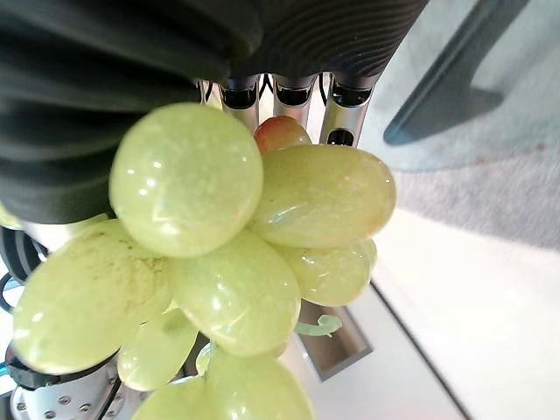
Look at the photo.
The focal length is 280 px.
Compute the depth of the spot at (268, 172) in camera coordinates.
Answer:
The depth is 7.0 centimeters.
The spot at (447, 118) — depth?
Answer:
Maybe 52.6 centimeters.
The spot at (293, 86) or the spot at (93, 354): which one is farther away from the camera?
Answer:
The spot at (293, 86) is further away.
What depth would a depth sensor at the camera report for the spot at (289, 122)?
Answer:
It's 12.0 centimeters away.
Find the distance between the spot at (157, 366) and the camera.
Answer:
Around 9.6 centimeters.
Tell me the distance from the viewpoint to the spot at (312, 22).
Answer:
Approximately 6.3 centimeters.
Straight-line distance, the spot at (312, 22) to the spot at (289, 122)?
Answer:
About 5.6 centimeters.
